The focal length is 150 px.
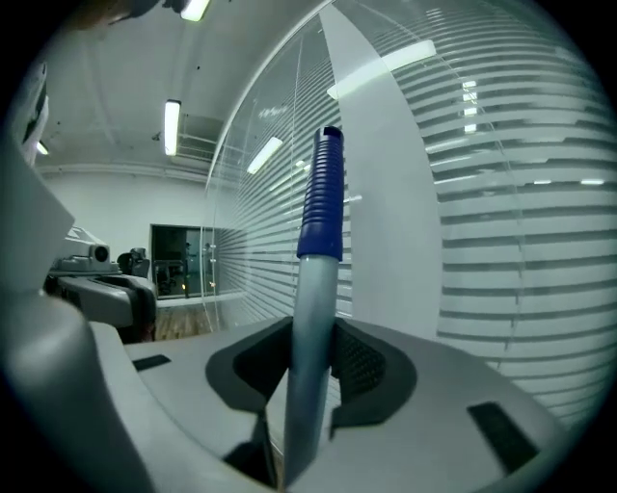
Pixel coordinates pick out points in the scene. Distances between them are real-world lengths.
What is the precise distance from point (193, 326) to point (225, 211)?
2.301 m

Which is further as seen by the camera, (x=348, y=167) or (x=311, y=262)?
(x=348, y=167)

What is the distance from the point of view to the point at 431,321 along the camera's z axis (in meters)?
0.112

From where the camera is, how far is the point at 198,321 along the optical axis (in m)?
2.056

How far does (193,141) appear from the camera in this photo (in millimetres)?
2016

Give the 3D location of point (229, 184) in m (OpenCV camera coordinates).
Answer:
(-0.507, -0.400, 0.794)

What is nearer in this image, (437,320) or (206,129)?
(437,320)

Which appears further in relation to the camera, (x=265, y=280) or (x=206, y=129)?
(x=206, y=129)

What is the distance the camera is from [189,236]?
300.9 cm

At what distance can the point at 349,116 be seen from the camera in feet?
0.588

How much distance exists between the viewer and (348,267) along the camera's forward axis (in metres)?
0.192

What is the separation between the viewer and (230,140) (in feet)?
3.278

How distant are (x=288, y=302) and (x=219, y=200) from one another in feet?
3.696

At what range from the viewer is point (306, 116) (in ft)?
0.899

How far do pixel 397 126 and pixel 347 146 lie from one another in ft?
0.248

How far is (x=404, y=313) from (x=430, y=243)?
0.256 ft

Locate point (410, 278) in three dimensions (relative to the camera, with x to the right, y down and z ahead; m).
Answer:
(0.101, 0.031, 0.132)

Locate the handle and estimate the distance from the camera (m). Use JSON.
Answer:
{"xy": [320, 213], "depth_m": 0.096}
